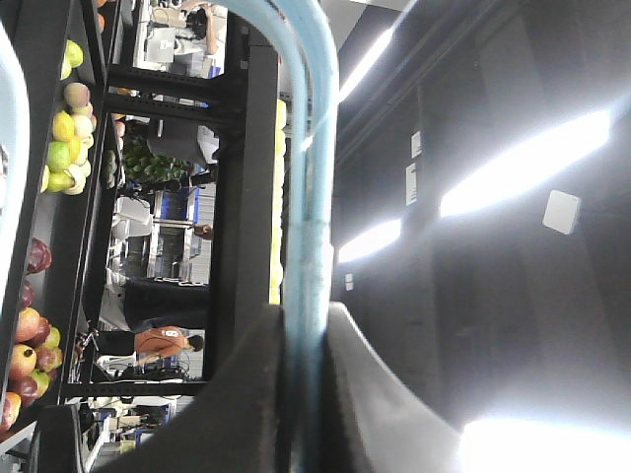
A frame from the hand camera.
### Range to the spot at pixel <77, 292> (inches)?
about 65.1 inches

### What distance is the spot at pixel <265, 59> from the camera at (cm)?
about 160.7 centimetres

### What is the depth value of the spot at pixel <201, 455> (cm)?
about 6.1 centimetres

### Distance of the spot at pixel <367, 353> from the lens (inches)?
about 3.6 inches

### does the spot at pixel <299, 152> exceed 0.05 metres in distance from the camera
yep

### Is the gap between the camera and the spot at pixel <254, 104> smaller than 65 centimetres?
nope

